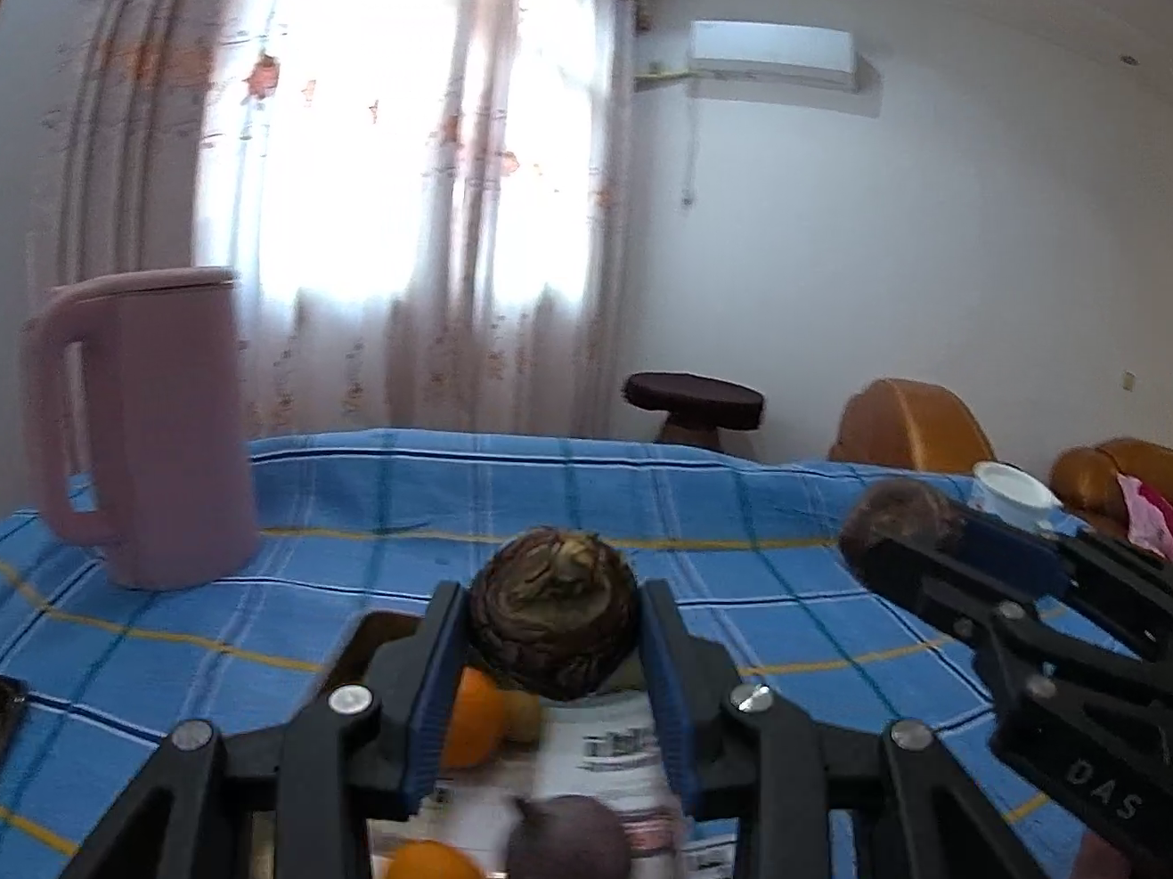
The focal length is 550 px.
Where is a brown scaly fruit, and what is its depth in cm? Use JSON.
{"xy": [553, 617], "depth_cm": 10.5}
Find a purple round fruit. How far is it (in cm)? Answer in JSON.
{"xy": [569, 856], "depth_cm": 13.7}
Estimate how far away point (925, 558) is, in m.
0.12
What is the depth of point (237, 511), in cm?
34.8
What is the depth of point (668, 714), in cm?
8.2
